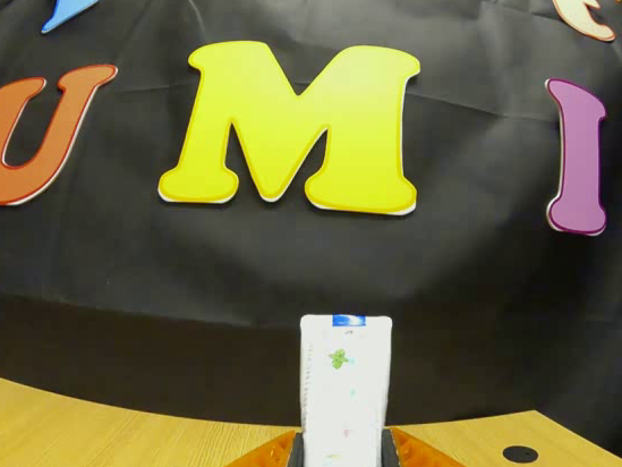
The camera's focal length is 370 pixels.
Depth of pixel (68,205) from the viewer (m)? No need to be exact.
About 0.44 metres.
depth from camera for the white toothpaste tube at pixel (343,434)
Give it in m. No need to be exact.
About 0.10 metres.
Give me the direct distance from pixel (43,256) to the white toothpaste tube at pixel (343,434). Give it in m. No need to be exact.
About 0.51 metres.
How far is pixel (492,381) to pixel (171,62) (m)? No need to be exact.
About 0.74 metres.
